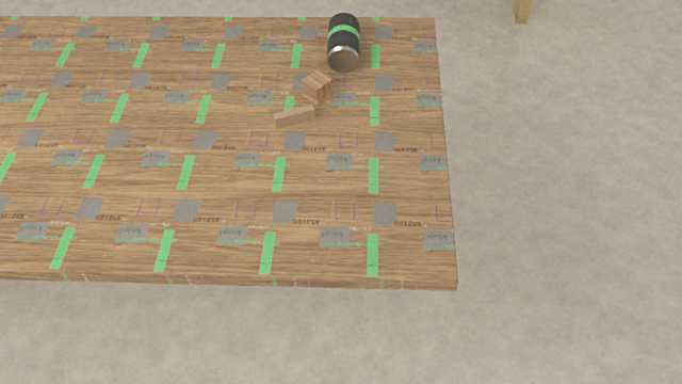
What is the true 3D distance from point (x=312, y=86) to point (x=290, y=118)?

7.6 cm.

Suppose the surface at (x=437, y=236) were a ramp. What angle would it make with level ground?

0°.

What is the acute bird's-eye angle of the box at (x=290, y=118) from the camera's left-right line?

19°.

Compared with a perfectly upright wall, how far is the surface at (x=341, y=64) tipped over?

0°.

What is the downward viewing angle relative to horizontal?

50°.

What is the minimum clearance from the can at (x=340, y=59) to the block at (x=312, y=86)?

4.1 cm.

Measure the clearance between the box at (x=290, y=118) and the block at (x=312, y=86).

2.2 cm.

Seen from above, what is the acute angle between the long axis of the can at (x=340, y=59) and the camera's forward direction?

3°.

